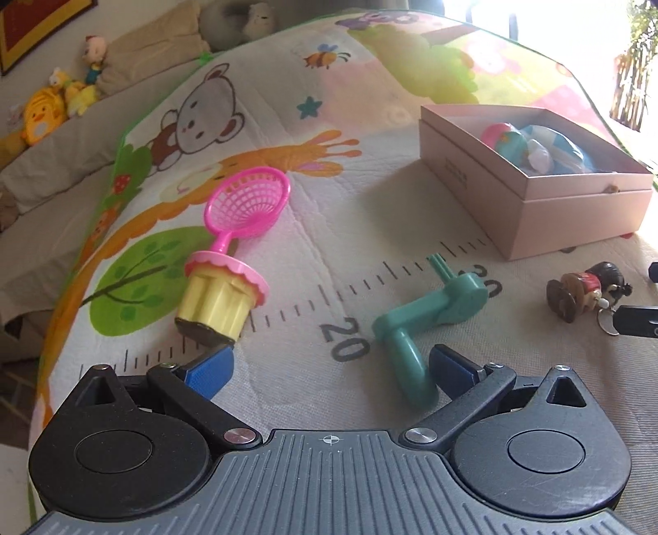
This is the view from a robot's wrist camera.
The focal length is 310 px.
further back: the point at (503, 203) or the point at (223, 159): point at (223, 159)
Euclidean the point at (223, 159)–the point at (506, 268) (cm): 47
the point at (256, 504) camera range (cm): 4
